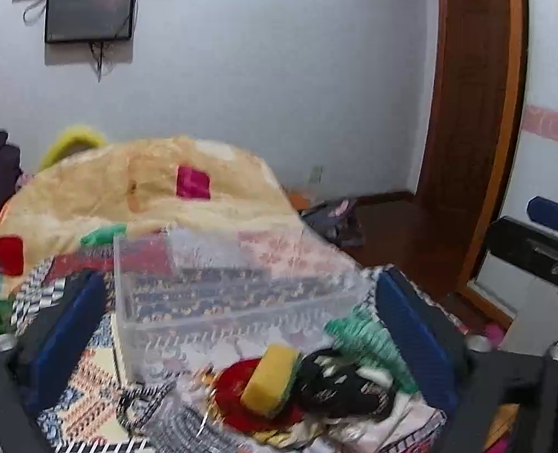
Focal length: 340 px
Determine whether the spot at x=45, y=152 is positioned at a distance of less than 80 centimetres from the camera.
No
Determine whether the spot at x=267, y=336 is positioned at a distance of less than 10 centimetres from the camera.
No
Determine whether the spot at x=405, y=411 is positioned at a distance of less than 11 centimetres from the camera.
No
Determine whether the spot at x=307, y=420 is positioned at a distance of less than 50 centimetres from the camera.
Yes
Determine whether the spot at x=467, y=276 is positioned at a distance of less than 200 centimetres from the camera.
Yes
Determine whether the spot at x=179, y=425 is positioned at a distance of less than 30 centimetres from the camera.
Yes
